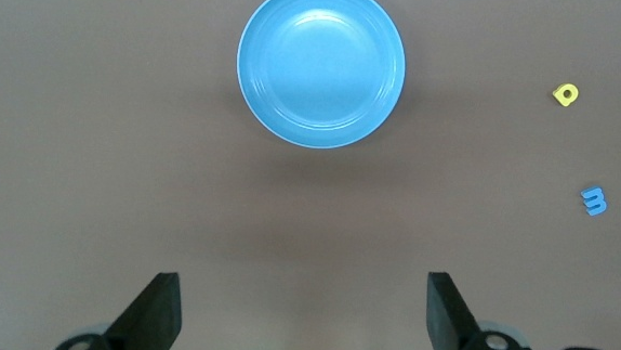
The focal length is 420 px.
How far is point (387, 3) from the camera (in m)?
0.494
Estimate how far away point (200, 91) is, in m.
0.527
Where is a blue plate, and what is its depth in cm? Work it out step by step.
Location: (321, 57)
Opposite edges: (261, 5), (380, 124)
Span in pixels = √((380 - 261)² + (124 - 5)²) = 168 px
Real span ≈ 19.6 cm
Depth = focal length · real span / span in pixels = 420 · 19.6 / 168 = 49.0 cm
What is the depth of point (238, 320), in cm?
61.8
